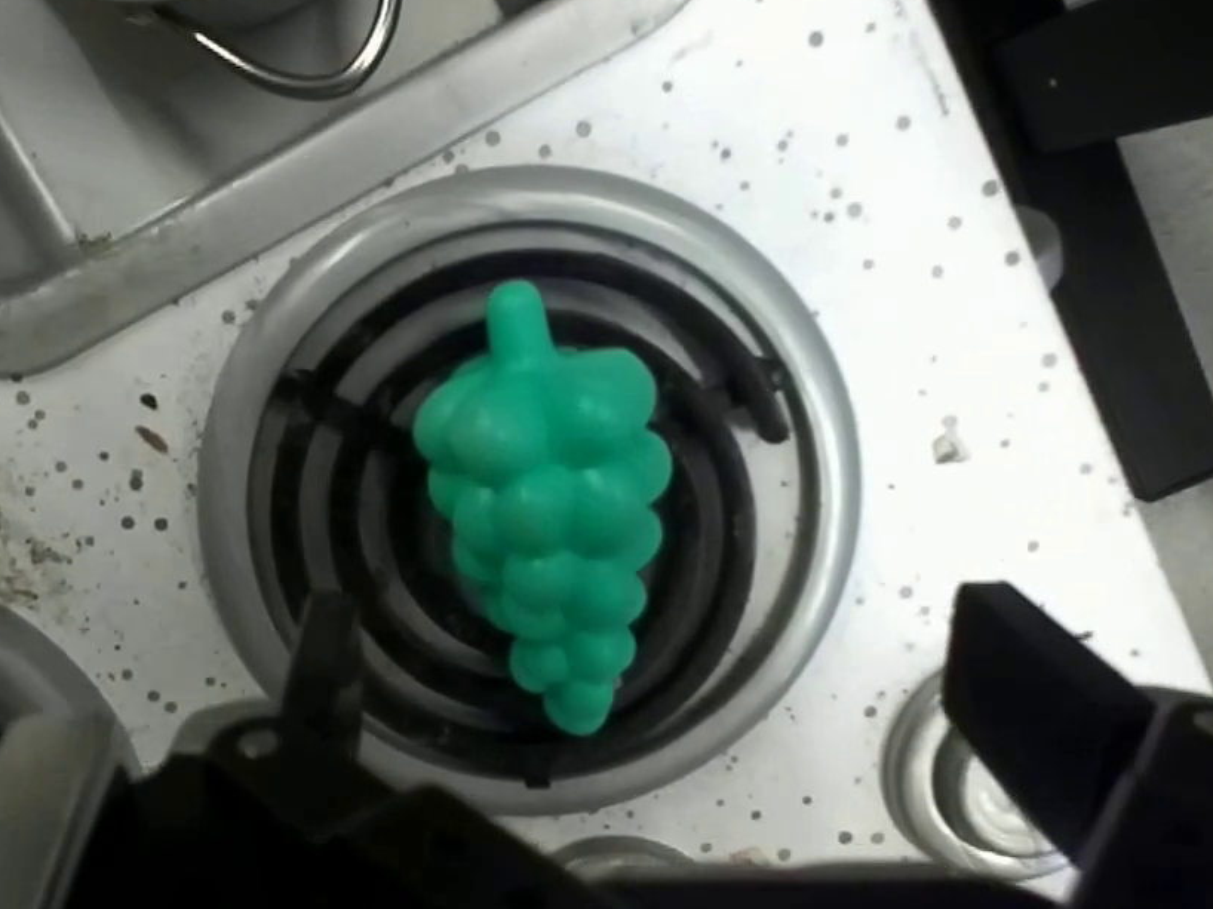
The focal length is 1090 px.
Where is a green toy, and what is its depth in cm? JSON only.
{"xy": [552, 467], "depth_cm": 18.4}
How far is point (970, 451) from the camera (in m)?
0.236
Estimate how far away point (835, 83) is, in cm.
22.3
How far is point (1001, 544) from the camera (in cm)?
24.0
